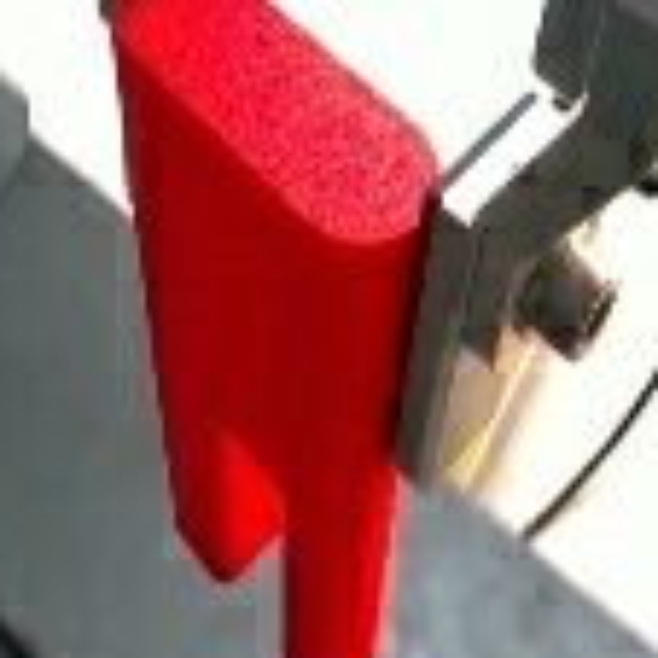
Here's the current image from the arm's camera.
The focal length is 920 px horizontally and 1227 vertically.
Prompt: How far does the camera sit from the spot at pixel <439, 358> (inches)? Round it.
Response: The camera is separated from the spot at pixel <439, 358> by 5 in.

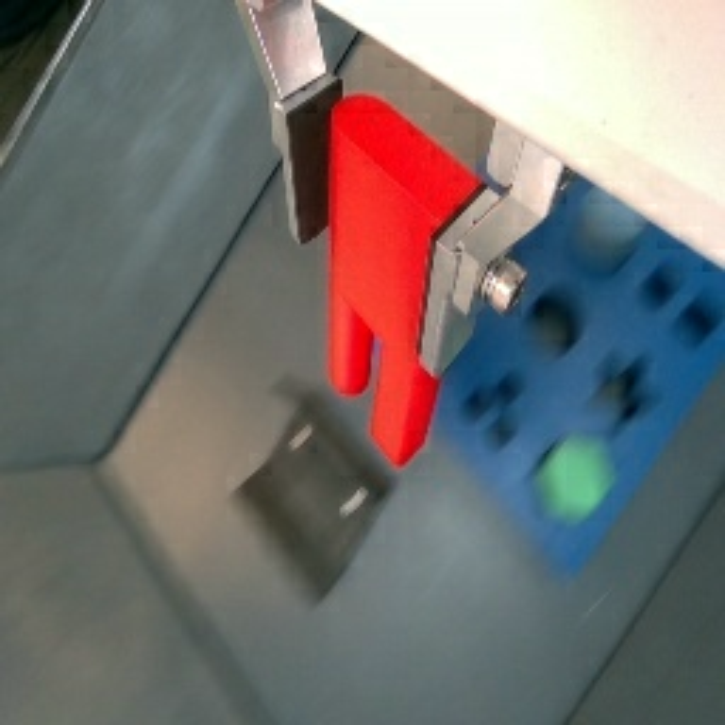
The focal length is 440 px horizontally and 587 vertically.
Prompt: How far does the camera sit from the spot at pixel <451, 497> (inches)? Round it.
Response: The camera is separated from the spot at pixel <451, 497> by 17 in.

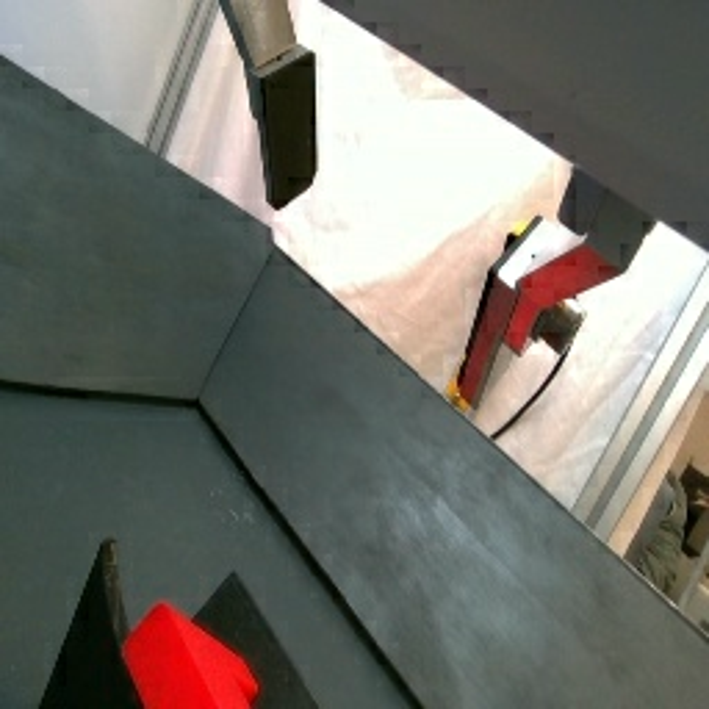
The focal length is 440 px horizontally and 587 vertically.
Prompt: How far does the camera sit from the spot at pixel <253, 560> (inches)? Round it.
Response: The camera is separated from the spot at pixel <253, 560> by 14 in.

